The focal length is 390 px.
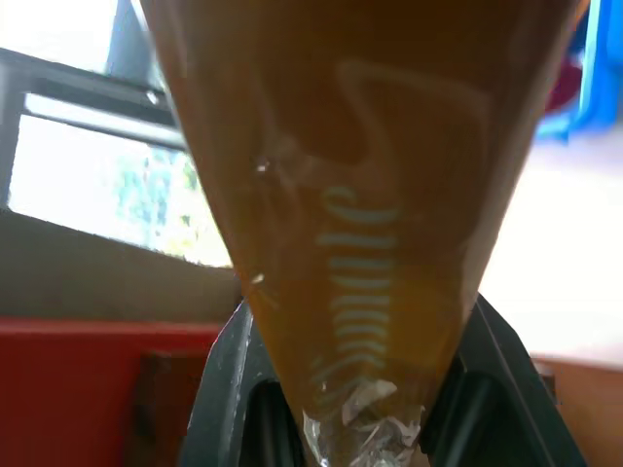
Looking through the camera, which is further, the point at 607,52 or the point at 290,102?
the point at 607,52

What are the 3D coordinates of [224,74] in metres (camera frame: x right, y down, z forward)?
(-0.011, -0.020, 0.047)

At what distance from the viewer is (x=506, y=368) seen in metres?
0.061

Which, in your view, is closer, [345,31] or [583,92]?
[345,31]

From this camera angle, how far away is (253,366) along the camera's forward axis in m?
0.064

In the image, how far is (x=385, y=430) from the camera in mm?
62

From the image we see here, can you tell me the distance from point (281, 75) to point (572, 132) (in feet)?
1.239

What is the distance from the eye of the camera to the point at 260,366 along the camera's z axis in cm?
6.4

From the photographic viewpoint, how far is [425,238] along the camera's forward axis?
0.057 m

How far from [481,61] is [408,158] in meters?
0.014

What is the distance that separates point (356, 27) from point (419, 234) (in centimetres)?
2.9

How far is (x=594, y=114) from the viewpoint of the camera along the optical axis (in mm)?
319

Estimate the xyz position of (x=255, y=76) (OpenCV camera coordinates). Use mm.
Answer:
(-7, -19, 46)

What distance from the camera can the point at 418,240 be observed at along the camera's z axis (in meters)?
0.057

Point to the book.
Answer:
[359,196]

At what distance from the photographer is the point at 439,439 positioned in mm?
65

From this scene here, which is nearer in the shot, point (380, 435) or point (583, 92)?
point (380, 435)
